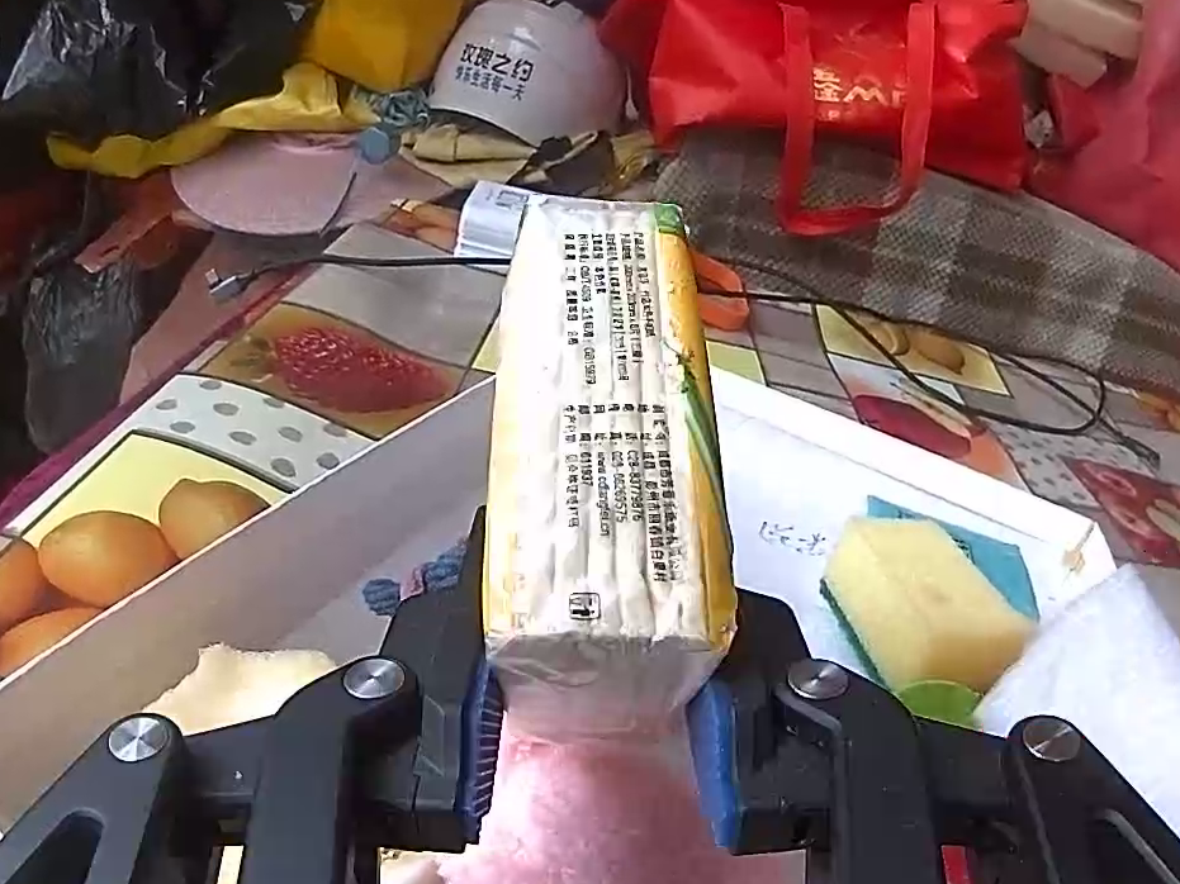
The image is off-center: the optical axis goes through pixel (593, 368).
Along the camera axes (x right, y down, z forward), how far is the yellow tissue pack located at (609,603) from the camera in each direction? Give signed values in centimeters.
(0.2, 2.7, 7.8)

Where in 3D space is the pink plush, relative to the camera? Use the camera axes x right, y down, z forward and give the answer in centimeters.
(0.1, 7.5, 9.7)

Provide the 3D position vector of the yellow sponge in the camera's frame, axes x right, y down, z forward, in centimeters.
(9.3, 7.1, 20.2)

